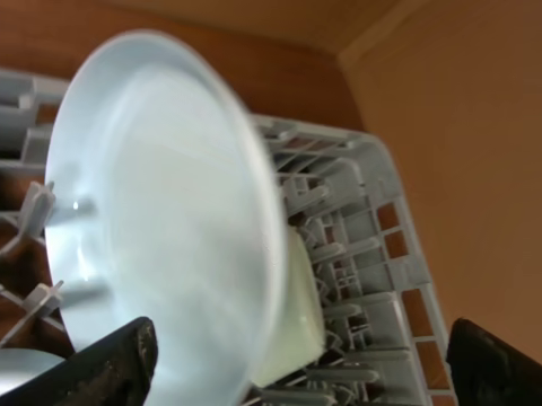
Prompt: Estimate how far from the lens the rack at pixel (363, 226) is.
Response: 41.5 cm

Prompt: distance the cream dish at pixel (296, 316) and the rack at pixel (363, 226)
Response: 20.0 cm

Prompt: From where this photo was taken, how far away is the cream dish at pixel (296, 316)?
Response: 24.2 cm

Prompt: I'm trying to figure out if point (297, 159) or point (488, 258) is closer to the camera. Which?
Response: Point (297, 159)

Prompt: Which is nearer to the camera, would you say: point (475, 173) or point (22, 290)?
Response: Point (22, 290)

